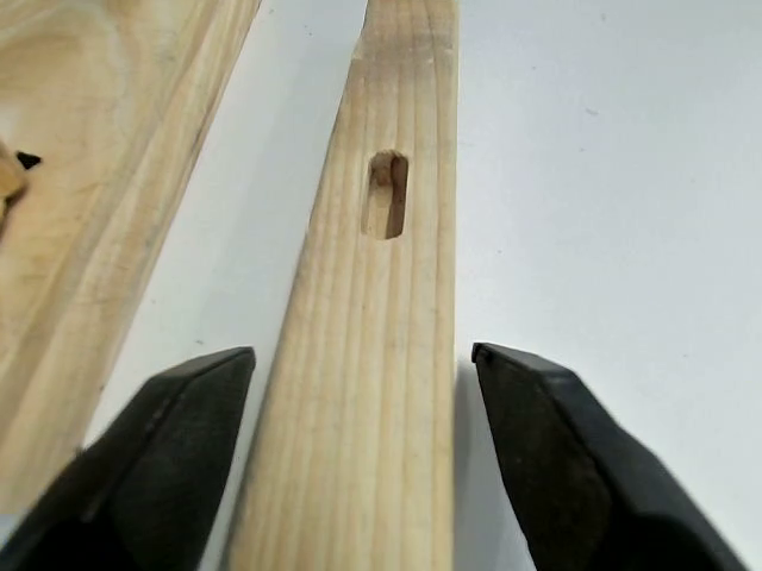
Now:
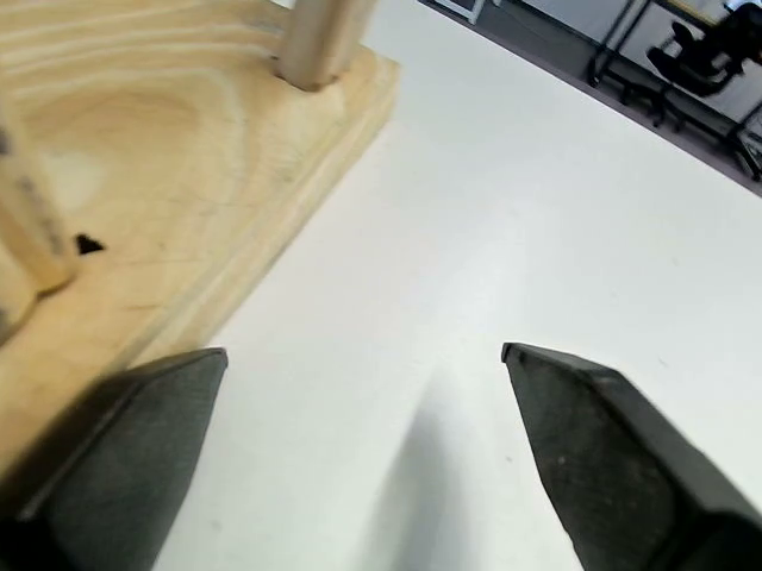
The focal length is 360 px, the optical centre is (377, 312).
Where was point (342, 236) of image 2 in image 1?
[268, 108]
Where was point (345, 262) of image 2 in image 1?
[279, 129]
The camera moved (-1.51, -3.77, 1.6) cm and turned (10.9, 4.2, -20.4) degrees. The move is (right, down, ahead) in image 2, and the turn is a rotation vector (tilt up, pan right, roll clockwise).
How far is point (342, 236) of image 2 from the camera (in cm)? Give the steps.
In image 1: (268, 108)
Lens distortion: small
Without the rotation = (268, 108) rotated by (-10.9, -4.2, 20.4) degrees = (312, 160)
Parallax in y = 160 − 236 = -76 px
Pixels from centre = 160 − 312 = -152 px
Depth = (focal length × move down − pixels from centre × move ahead) / parallax = (360 × (-3.77) − (-152) × 1.6) / (-76) = (-1357.2 − (-243.2)) / (-76) = -1114 / (-76) = 14.7 cm
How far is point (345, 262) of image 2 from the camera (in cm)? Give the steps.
In image 1: (279, 129)
Lens distortion: small
Without the rotation = (279, 129) rotated by (-10.9, -4.2, 20.4) degrees = (314, 180)
Parallax in y = 180 − 262 = -82 px
Pixels from centre = 180 − 312 = -132 px
Depth = (focal length × move down − pixels from centre × move ahead) / parallax = (360 × (-3.77) − (-132) × 1.6) / (-82) = (-1357.2 − (-211.2)) / (-82) = -1146 / (-82) = 14.0 cm
